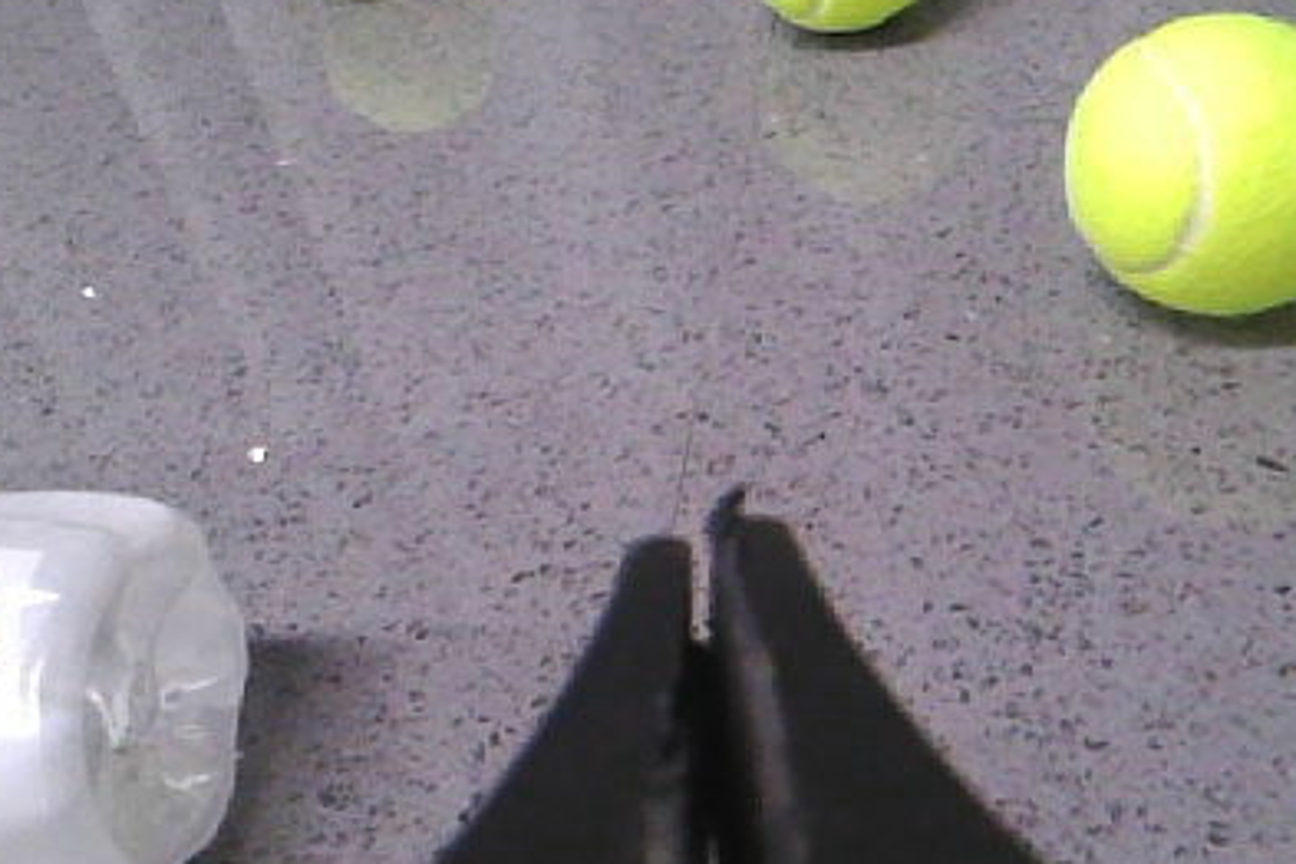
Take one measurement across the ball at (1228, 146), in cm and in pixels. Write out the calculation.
Real size ≈ 6.5 cm
Opposite edges: (1228, 14), (1228, 314)
Size in pixels = 314 - 14 = 300 px
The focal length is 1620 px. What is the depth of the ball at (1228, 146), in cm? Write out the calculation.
Distance = focal length * real size / size in pixels = 1620 * 6.5 / 300 = 35.1 cm
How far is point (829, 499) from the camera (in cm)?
34.4
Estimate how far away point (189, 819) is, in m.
0.284
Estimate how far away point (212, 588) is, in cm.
29.4
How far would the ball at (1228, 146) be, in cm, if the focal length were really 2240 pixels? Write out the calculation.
Distance = focal length * real size / size in pixels = 2240 * 6.5 / 300 = 48.5 cm
